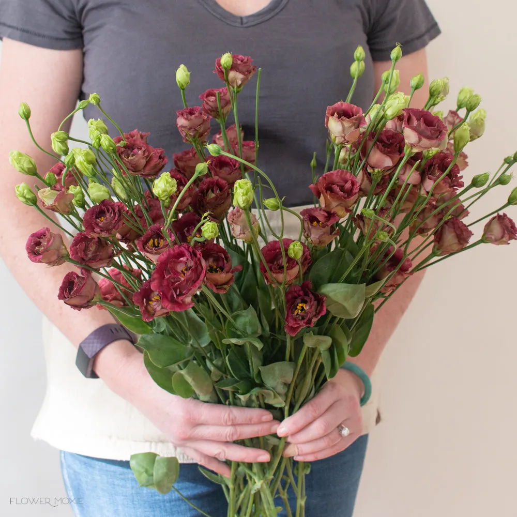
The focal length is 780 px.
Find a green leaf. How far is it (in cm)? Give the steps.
Pixel: (164, 349)
Edges: (138, 340), (190, 358)
Size in pixels = √((190 − 138)² + (358 − 340)²) = 55 px
True size ≈ 4.8 cm
Distance from the camera = focal length × true size / size in pixels = 780 × 4.8 / 55 = 68.1 cm
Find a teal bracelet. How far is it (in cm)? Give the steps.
Pixel: (363, 380)
Edges: (347, 361), (369, 399)
Size in pixels = √((369 − 347)² + (399 − 361)²) = 44 px
True size ≈ 4.7 cm
Distance from the camera = focal length × true size / size in pixels = 780 × 4.7 / 44 = 83.3 cm
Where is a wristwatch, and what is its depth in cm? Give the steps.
Pixel: (98, 345)
Edges: (77, 366), (122, 325)
Size in pixels = √((122 − 77)² + (366 − 325)²) = 61 px
True size ≈ 6.4 cm
Distance from the camera = focal length × true size / size in pixels = 780 × 6.4 / 61 = 81.8 cm
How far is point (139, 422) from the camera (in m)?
0.860
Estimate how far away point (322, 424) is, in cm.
74.4
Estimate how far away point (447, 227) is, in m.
0.634
